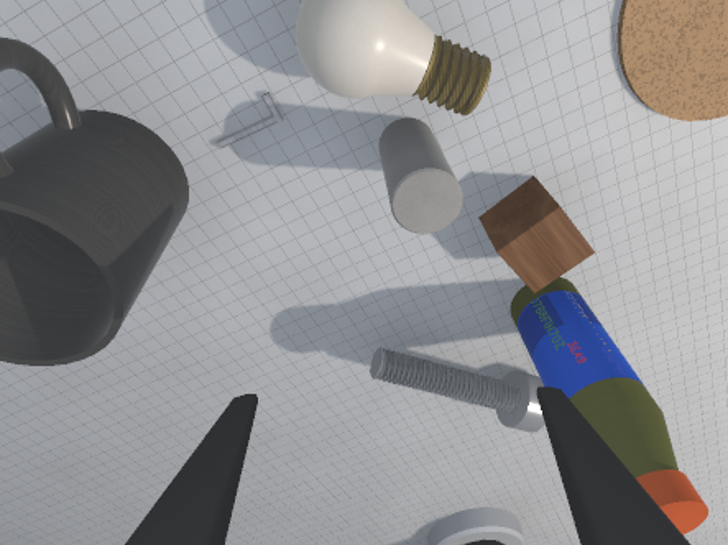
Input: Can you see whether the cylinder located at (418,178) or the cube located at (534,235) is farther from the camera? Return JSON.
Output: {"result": "cube"}
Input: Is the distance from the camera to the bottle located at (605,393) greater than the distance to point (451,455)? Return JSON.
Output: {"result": false}
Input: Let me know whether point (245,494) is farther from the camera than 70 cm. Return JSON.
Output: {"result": false}
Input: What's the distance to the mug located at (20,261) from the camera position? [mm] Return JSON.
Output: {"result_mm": 212}
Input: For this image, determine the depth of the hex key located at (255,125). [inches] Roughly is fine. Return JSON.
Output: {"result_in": 9}
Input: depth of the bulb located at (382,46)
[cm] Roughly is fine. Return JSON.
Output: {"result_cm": 17}
